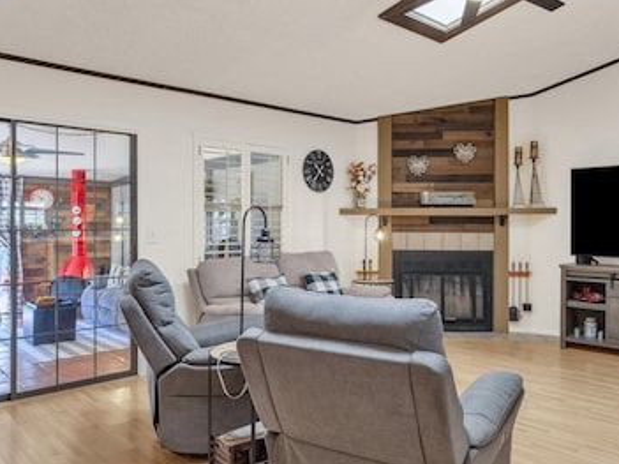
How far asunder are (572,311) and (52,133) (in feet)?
17.6

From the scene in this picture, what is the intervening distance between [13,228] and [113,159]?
101cm

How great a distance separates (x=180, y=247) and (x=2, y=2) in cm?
246

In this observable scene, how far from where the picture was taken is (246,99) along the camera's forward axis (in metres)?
5.58

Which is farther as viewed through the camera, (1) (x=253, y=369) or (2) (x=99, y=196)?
(2) (x=99, y=196)

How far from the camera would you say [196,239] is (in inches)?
204

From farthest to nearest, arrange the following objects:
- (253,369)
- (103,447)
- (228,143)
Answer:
(228,143), (103,447), (253,369)

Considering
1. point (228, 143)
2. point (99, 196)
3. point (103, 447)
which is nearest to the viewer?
point (103, 447)

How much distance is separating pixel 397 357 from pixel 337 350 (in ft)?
0.67

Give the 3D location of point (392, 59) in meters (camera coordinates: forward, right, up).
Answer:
(4.88, 0.76, 1.58)

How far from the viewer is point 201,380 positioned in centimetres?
297

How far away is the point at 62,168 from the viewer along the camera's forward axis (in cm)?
432

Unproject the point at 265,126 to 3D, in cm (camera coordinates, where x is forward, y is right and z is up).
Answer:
(588, -49, 117)

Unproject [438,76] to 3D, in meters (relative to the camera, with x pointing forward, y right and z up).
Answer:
(5.39, 1.29, 1.56)

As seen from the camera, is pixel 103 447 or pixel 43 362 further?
pixel 43 362

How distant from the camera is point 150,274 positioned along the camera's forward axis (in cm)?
304

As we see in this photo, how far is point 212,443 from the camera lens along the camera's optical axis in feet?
8.71

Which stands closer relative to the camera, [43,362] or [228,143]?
[43,362]

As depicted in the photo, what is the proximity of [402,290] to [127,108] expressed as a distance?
147 inches

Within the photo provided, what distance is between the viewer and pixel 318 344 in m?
1.82

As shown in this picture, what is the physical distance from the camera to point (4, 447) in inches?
126

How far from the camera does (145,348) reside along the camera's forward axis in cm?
301

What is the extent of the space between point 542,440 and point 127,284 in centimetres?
264
